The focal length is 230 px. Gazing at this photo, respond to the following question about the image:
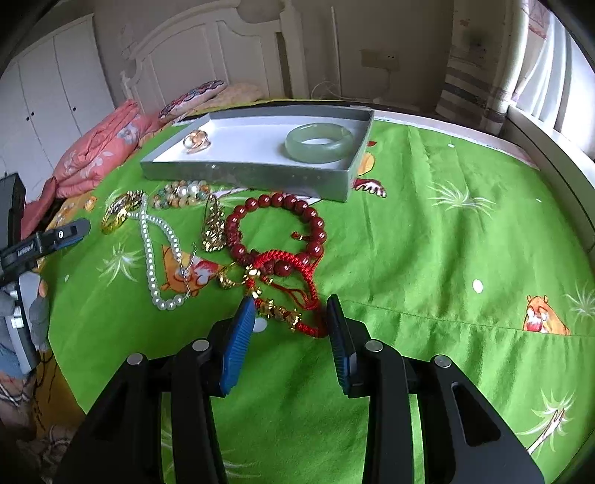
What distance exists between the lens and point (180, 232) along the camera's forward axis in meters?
0.192

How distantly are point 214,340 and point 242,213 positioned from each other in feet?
0.413

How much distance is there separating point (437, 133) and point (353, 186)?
22.2 cm

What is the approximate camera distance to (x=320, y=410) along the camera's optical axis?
9.4cm

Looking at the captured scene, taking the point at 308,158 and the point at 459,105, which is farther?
the point at 459,105

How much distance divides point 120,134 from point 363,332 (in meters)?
1.347

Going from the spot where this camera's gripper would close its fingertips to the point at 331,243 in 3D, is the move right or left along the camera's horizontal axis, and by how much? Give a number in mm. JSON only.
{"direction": "right", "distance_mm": 22}

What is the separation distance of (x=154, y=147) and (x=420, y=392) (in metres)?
0.531

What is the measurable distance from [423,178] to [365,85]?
0.923 meters

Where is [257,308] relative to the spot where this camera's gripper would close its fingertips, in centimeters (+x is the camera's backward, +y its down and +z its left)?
(-0.6, 0.2, 2.7)

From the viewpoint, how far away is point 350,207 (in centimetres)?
18.5

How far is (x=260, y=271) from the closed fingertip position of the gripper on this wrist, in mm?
37

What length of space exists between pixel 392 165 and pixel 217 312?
216 mm

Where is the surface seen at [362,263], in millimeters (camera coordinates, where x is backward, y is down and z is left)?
(-149, 11, -42)

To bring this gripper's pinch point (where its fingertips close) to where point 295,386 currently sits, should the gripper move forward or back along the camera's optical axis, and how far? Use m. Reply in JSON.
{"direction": "back", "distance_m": 0.026}

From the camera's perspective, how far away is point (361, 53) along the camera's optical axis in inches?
28.06

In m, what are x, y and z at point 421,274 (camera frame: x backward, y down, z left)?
(-0.135, 0.019, -0.080)

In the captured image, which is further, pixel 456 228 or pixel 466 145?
pixel 466 145

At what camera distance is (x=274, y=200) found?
192 mm

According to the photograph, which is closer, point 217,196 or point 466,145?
point 217,196

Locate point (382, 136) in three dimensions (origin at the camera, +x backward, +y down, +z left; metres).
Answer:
(-0.269, -0.146, -0.112)

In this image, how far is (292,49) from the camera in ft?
2.508

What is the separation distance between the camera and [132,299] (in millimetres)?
150

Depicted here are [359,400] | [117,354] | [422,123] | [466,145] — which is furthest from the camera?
[422,123]

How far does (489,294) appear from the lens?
0.114 metres

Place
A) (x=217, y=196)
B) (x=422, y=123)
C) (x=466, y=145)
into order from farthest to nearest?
(x=422, y=123)
(x=466, y=145)
(x=217, y=196)

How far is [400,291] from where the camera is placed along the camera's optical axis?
130mm
